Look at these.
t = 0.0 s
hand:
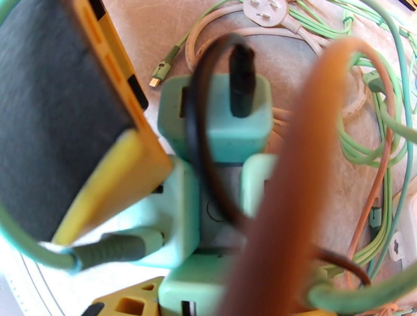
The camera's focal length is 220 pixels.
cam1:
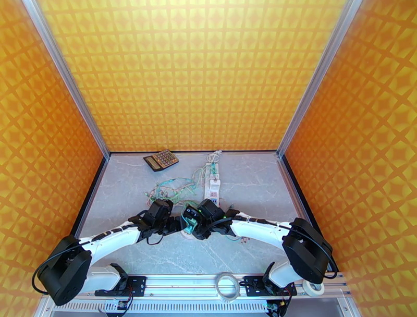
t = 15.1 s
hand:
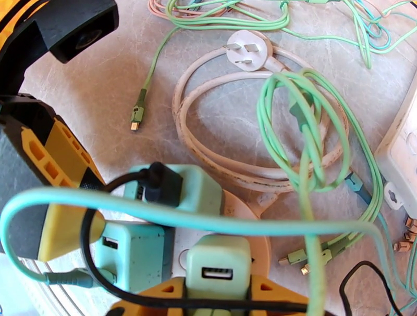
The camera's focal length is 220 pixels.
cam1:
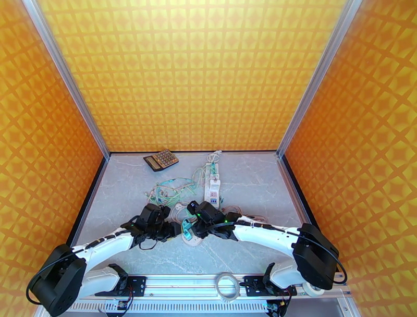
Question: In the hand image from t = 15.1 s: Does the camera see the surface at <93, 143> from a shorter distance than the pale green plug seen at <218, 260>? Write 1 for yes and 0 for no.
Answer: 0

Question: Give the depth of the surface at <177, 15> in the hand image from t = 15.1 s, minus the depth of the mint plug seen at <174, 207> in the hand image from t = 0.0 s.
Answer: 125 millimetres

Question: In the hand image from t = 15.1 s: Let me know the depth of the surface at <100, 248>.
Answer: roughly 97 millimetres

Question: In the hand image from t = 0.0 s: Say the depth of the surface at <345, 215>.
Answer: roughly 134 millimetres

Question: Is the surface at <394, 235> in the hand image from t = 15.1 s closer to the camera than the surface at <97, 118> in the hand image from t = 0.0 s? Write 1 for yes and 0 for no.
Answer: 0

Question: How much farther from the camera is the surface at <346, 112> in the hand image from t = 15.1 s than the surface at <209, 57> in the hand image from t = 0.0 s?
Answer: 94 millimetres

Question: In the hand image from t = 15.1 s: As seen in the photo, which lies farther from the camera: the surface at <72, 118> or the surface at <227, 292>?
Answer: the surface at <72, 118>

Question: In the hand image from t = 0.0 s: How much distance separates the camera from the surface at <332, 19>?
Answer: roughly 151 millimetres

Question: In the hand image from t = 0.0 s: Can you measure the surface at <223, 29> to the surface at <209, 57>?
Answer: roughly 130 millimetres

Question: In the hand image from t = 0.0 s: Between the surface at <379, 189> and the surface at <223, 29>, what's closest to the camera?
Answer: the surface at <379, 189>

